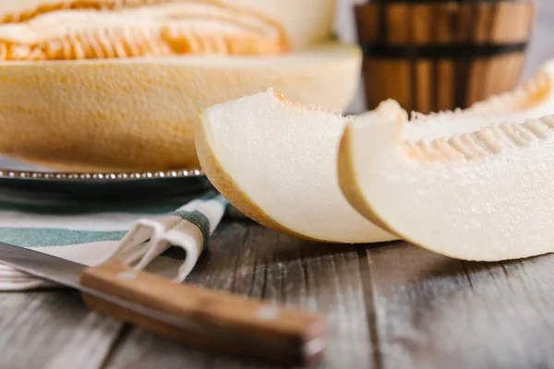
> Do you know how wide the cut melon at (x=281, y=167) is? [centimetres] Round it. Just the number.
7
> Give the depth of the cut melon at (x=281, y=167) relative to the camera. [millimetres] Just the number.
464
